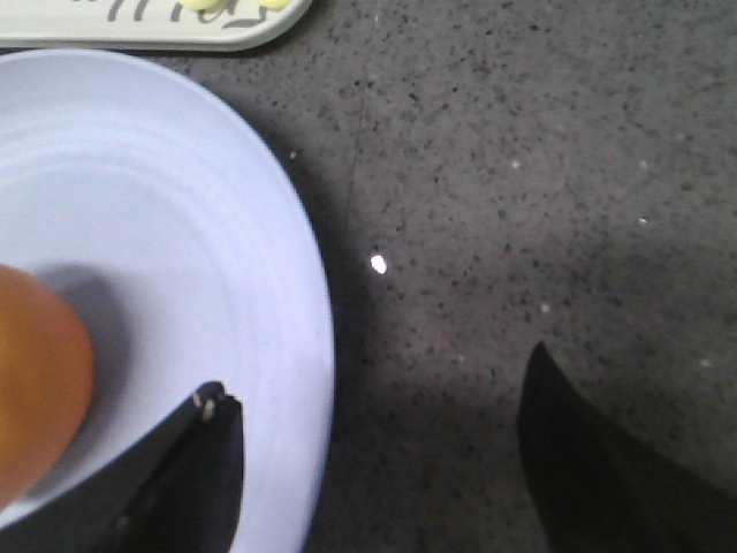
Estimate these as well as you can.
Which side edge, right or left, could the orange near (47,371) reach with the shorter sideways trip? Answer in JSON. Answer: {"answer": "left"}
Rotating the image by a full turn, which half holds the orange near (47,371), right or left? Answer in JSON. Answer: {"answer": "left"}
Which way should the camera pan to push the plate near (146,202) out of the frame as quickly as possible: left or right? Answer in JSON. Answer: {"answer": "right"}
